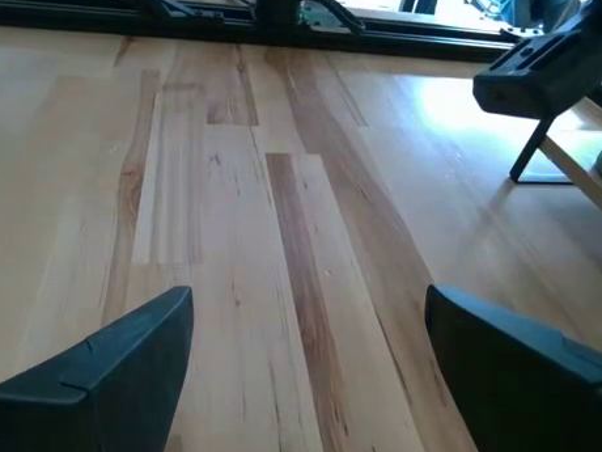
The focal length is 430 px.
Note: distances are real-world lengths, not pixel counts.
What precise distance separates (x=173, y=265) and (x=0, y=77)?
26.6cm

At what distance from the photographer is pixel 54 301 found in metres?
0.202

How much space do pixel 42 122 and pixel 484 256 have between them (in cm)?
33.4

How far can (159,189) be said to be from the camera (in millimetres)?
278

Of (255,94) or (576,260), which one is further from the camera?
(255,94)

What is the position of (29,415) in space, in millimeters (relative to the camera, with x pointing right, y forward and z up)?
(-30, 44, -21)

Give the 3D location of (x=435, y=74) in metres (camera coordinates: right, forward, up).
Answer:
(0.157, 0.510, 0.178)

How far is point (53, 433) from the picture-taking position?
0.048m

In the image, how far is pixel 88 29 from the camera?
0.443 metres

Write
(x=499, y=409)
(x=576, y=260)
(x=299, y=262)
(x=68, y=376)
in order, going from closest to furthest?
(x=68, y=376), (x=499, y=409), (x=299, y=262), (x=576, y=260)

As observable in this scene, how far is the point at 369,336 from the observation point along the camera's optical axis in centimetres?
22.2

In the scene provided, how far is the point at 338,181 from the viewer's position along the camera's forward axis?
0.319 meters

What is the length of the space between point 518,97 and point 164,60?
13.52 inches

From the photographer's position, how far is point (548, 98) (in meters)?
0.189

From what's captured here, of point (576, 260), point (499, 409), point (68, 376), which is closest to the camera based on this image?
point (68, 376)

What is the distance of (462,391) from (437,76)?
1.568ft

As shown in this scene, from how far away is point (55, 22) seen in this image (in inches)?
17.11

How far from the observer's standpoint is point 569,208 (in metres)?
0.343

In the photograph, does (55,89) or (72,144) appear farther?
(55,89)

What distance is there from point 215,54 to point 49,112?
0.634 ft

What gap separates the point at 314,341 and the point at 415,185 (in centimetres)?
16.8

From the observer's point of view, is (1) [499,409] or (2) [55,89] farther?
(2) [55,89]

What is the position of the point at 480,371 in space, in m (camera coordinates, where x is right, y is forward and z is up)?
(0.035, 0.085, -0.028)
